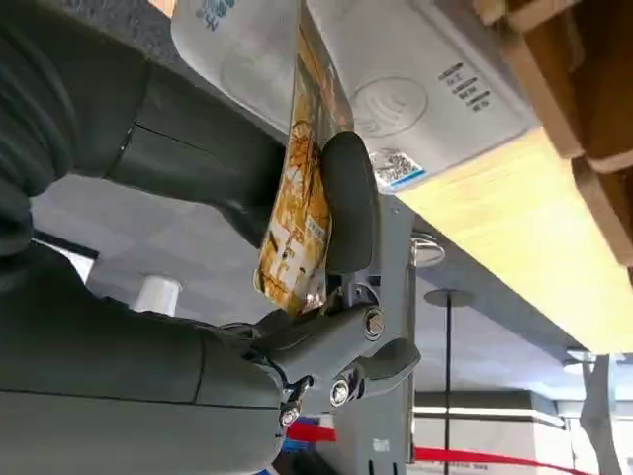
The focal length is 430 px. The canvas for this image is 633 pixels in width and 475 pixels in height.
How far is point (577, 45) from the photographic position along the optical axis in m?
0.079

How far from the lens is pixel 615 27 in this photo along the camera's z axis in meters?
0.077

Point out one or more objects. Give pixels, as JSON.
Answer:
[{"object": "white card reader", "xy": [404, 89]}]

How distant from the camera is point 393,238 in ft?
4.690

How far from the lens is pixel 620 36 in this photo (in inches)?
2.97

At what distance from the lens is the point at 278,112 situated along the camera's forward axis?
16.6 cm

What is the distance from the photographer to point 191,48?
0.153 metres

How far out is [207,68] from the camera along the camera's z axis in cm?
15.8

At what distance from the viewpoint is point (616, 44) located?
0.075 metres
